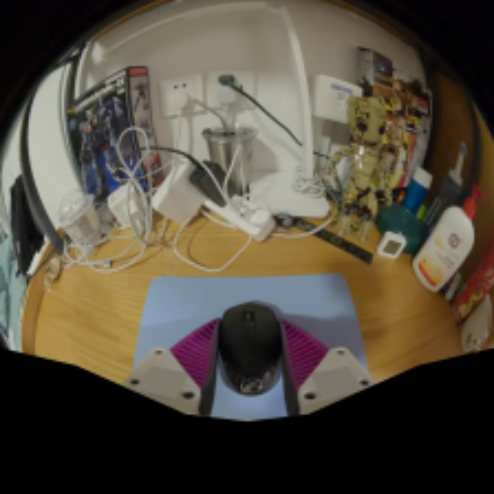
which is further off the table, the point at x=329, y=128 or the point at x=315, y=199 the point at x=329, y=128
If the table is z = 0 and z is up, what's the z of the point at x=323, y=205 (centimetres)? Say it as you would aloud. two centimetres
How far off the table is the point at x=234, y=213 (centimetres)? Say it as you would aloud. three centimetres
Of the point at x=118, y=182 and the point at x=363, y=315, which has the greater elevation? the point at x=118, y=182
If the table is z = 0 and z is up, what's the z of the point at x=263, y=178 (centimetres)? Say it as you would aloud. two centimetres
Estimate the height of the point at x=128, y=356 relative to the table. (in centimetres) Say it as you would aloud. zero centimetres
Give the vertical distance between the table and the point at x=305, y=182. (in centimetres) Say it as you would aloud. four centimetres
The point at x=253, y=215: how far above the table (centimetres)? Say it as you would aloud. four centimetres
